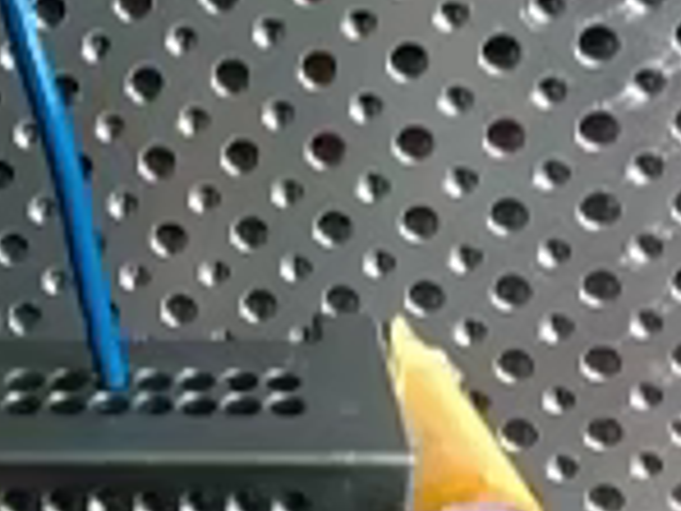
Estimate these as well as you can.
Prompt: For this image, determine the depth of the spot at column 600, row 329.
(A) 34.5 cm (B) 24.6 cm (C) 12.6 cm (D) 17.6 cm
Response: A

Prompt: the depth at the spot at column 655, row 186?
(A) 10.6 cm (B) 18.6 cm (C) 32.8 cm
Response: C

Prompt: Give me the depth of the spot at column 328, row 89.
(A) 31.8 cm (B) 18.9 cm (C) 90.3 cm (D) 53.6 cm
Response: A

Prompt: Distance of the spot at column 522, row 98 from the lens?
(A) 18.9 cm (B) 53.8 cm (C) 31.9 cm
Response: C

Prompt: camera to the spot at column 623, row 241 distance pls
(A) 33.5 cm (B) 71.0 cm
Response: A

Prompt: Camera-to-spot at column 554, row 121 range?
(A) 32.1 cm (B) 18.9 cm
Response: A

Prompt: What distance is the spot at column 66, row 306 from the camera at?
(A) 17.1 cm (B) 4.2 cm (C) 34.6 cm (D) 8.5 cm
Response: C

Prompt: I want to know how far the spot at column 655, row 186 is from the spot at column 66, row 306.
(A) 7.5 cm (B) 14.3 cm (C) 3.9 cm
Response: B

